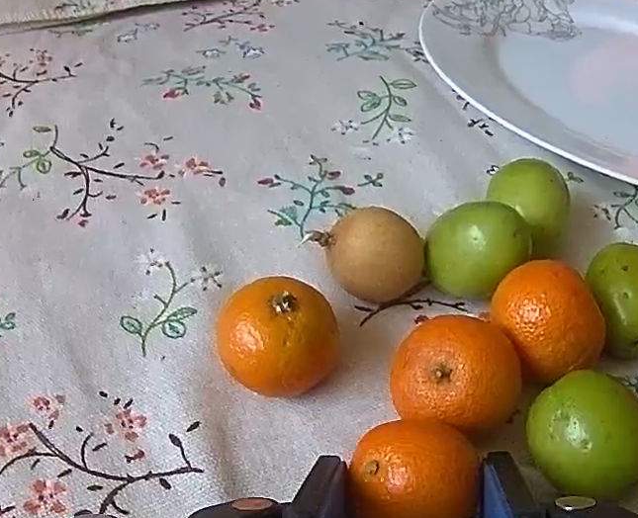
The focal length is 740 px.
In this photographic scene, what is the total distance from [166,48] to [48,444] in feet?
0.679

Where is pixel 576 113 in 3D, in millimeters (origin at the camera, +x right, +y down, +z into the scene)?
(104, -61, 286)

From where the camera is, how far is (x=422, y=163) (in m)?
0.262

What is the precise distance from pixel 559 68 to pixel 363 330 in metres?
0.181

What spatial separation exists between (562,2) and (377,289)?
243 mm

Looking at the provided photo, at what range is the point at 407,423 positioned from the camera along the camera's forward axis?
0.153 m

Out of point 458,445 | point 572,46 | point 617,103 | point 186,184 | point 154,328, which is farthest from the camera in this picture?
point 572,46

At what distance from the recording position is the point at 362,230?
20.5 cm

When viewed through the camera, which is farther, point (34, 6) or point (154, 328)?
point (34, 6)

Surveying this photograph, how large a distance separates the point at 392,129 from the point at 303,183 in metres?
0.046

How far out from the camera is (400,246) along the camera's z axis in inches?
8.04

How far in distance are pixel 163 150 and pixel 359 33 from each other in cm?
12.2

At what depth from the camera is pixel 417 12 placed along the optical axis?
359 mm

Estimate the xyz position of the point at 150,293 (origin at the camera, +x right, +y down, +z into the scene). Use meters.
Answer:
(-0.051, 0.010, 0.218)

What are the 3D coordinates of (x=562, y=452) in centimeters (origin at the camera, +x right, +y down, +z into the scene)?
(5.5, 4.4, 15.7)

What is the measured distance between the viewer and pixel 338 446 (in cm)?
18.0

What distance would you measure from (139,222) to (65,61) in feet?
0.401

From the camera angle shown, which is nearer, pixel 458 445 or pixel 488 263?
pixel 458 445

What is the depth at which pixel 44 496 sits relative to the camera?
0.548 feet

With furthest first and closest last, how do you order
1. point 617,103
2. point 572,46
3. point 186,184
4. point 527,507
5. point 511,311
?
point 572,46 > point 617,103 > point 186,184 > point 511,311 > point 527,507

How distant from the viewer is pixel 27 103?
0.290 m

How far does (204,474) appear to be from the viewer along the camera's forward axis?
0.560 ft

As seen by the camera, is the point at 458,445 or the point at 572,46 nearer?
the point at 458,445
